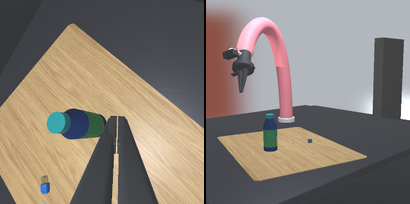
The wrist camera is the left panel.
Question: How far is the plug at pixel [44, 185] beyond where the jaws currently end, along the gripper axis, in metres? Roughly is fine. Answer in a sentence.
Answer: Depth-wise, along the approach, the plug at pixel [44, 185] lies in front of the fingers by 0.13 metres.

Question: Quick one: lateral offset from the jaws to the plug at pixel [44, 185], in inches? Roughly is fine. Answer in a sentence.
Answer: With respect to the gripper tips, the lateral displacement of the plug at pixel [44, 185] is 6 inches to the left.

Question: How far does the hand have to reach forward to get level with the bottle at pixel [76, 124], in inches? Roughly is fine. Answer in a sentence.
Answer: Moving straight along its axis, the tool tip reaches the level of the bottle at pixel [76, 124] after 4 inches.

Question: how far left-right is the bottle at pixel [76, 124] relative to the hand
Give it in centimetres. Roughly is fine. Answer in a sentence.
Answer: The left/right gap between the gripper fingers and the bottle at pixel [76, 124] measures 6 centimetres to the left.

